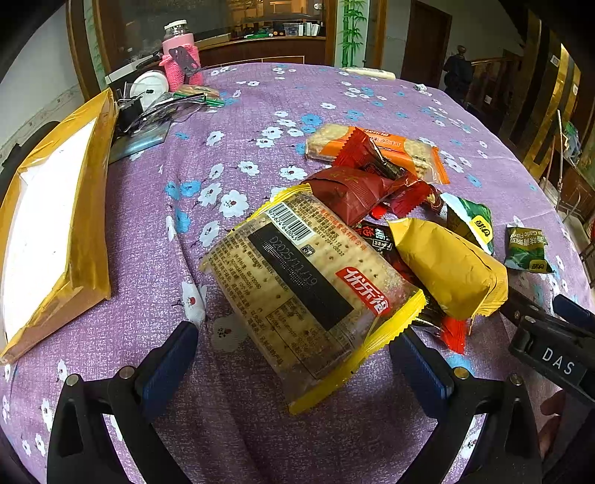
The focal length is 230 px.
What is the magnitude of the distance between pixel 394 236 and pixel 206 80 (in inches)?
21.77

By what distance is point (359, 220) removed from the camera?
12.1 centimetres

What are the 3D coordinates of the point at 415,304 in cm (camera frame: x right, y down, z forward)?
(5.5, 2.1, 9.1)

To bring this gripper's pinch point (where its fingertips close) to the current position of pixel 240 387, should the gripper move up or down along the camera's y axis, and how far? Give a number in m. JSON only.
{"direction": "down", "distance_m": 0.027}

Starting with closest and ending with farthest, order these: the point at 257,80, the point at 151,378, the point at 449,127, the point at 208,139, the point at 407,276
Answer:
the point at 151,378 < the point at 407,276 < the point at 208,139 < the point at 449,127 < the point at 257,80

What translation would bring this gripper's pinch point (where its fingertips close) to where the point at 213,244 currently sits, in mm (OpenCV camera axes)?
(-50, -43, 7)

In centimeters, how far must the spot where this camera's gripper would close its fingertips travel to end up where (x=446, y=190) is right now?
18.4

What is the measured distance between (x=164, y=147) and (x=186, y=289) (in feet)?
0.65

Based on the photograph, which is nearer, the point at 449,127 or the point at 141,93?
the point at 141,93

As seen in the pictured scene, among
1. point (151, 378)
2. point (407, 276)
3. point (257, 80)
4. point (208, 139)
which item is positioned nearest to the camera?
point (151, 378)

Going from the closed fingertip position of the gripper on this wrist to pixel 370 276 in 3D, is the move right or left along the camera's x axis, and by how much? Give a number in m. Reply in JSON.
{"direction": "right", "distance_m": 0.034}

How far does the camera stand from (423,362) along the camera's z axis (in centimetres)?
7.2

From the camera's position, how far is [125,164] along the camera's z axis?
211 mm

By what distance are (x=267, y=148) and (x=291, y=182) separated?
0.186 feet

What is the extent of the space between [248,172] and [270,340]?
14.2 centimetres

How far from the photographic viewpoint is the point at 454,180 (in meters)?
0.19

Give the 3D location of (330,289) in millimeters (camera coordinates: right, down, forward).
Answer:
(16, 14, 95)

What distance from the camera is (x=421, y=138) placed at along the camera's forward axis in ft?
0.78

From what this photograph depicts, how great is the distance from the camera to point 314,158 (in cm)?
19.4

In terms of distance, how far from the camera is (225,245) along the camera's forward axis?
0.363 ft

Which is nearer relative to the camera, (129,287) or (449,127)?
(129,287)

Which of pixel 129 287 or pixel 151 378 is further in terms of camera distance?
pixel 129 287

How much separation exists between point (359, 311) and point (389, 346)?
3.6 cm

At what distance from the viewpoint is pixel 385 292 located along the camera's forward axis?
9.3cm

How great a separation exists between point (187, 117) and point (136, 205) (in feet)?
0.61

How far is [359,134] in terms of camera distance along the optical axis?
0.423 feet

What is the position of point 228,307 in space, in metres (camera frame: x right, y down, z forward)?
(-0.035, 0.027, 0.116)
